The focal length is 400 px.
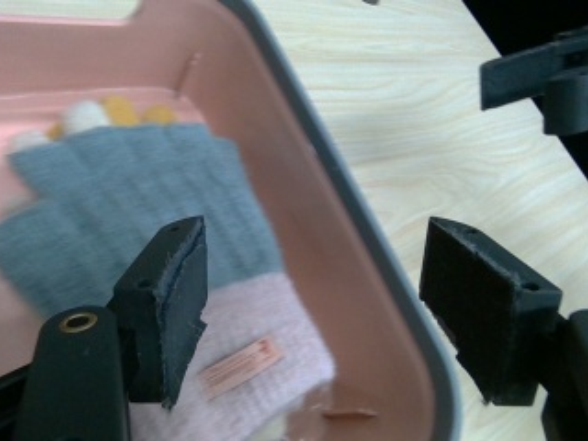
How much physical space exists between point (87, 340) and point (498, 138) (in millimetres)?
536

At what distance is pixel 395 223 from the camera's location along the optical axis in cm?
34.1

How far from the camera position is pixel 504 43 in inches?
25.51

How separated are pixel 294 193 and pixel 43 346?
6.99 inches

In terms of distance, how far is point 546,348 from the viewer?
71 millimetres

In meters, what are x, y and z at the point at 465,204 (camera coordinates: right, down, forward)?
(0.171, -0.016, 0.404)

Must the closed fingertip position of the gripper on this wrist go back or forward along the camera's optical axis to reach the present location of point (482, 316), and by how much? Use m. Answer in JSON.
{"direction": "back", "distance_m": 0.035}

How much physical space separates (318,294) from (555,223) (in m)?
0.385

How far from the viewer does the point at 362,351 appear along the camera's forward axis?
21.4 centimetres

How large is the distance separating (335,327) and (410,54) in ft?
1.251

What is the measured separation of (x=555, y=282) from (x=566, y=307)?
2.7 cm

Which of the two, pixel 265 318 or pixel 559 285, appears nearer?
pixel 265 318

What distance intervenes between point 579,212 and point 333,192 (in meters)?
0.468

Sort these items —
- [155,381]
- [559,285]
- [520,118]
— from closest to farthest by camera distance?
[155,381] → [559,285] → [520,118]

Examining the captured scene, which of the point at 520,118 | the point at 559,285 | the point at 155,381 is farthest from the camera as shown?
the point at 520,118

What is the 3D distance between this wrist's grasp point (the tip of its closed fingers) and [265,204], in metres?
0.141

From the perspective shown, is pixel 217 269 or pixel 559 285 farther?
pixel 559 285

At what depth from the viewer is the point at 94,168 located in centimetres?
17.3

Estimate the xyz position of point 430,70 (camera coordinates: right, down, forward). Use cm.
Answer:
(16.6, -18.2, 48.8)

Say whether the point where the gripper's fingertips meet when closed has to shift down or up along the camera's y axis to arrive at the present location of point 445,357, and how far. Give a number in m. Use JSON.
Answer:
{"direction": "down", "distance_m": 0.054}

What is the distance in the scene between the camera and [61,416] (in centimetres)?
4.8

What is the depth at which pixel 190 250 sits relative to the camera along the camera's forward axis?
0.288 feet

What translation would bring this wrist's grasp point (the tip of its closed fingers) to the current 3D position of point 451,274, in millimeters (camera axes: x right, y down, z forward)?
(29, 5, -24)

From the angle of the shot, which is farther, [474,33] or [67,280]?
[474,33]

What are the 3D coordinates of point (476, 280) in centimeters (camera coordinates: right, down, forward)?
(3.7, 1.2, 8.1)

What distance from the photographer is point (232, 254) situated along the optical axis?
16.5cm

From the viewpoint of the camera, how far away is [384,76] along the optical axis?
1.420 feet
